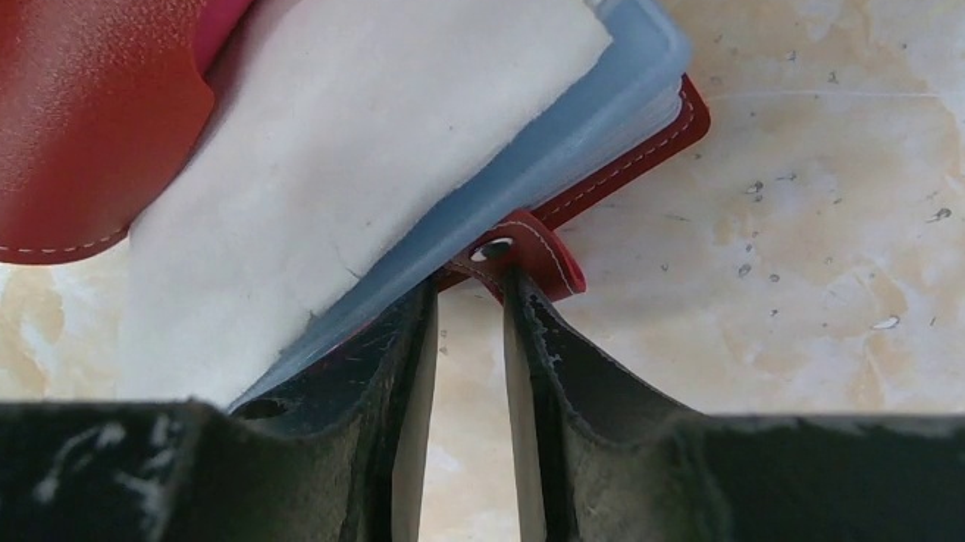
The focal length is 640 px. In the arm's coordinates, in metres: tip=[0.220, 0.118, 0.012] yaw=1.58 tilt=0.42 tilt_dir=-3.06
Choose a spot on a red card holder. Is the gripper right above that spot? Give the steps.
Red card holder: pixel (59, 6)
Where the gripper would land: (469, 279)
Gap right in the picture ≈ -0.053 m
Gap up in the picture ≈ 0.068 m
Picture right, in the arm's axes = (cos(yaw), sin(yaw)) = (cos(1.58), sin(1.58)) = (-0.009, 1.000)
Picture up, in the arm's axes = (-sin(yaw), cos(yaw)) = (-1.000, -0.009)
Move = gap right × picture right + gap up × picture up = -0.053 × (-0.009, 1.000) + 0.068 × (-1.000, -0.009) = (-0.068, -0.054) m
Goal = tip + move = (0.220, 0.118) + (-0.068, -0.054) = (0.152, 0.064) m
Length of the move = √((-0.068)² + (-0.054)²) = 0.087 m
Lined up (within 0.02 m)? 0.087 ≥ 0.02, so no
